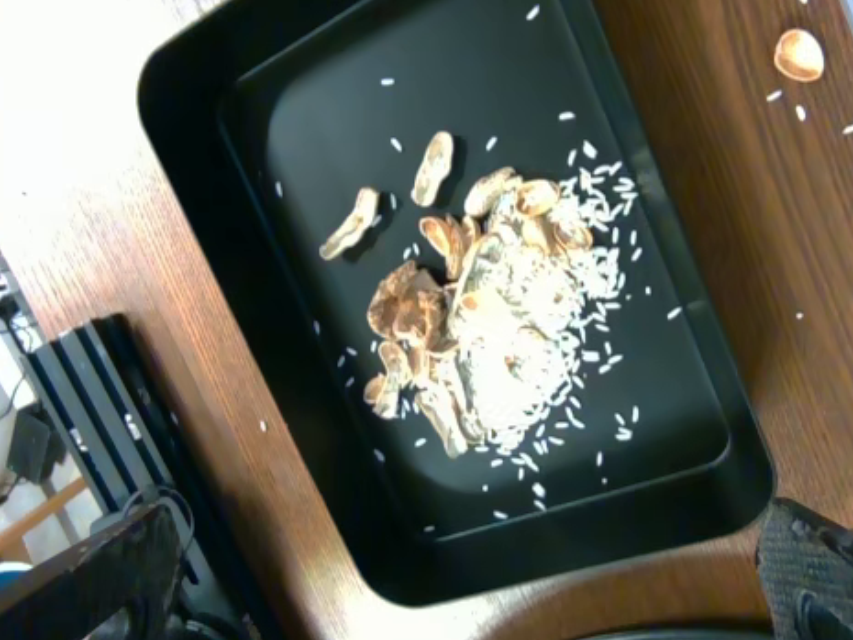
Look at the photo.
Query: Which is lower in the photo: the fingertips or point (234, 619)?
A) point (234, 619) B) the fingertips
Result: A
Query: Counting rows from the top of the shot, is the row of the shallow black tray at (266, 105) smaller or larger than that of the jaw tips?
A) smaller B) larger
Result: A
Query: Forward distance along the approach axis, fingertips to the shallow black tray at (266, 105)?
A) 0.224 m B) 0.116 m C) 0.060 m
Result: A
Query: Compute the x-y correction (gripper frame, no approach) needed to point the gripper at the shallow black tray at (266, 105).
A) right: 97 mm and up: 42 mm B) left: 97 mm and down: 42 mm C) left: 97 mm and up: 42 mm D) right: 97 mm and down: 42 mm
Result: C
